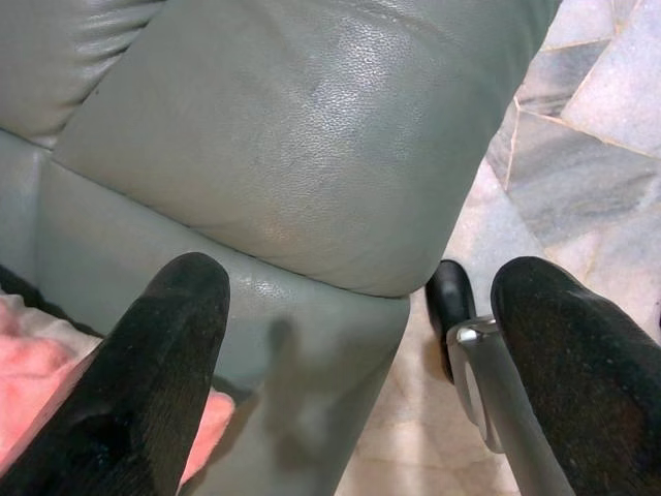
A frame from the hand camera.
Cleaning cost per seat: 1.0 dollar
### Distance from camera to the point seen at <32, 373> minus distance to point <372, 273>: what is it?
-7.1 cm.

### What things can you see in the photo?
A padded grey-green seat, a soft pink cloth, a stone-patterned floor, a black and metallic object, and two dark gripper fingers.

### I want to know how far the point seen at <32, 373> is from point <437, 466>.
I get 63.4 cm.

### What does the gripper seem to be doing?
It is held open over the seat, and it isn't clear whether it is about to pick something up.

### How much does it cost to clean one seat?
1.0 dollar

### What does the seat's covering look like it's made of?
Leather or imitation leather

